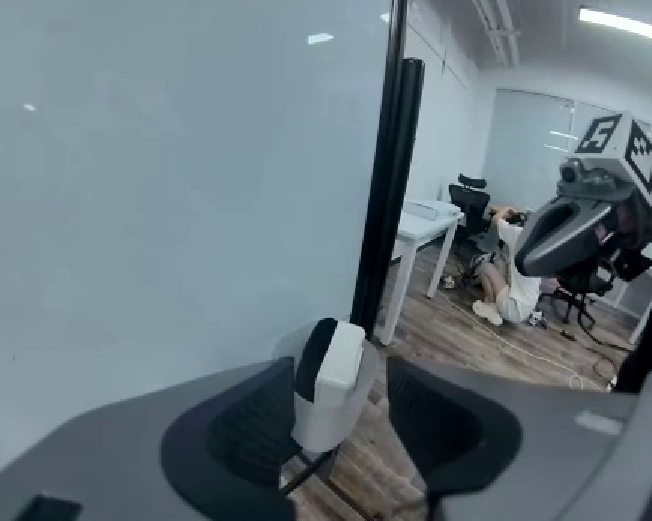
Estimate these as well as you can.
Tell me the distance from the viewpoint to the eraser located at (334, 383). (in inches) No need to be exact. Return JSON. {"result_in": 6}
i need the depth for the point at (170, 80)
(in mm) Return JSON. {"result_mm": 65}
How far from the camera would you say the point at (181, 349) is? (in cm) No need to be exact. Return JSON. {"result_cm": 12}
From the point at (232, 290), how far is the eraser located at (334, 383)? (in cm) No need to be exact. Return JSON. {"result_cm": 9}
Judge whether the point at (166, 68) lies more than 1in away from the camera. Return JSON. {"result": true}
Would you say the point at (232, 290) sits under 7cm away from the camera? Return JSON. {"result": false}
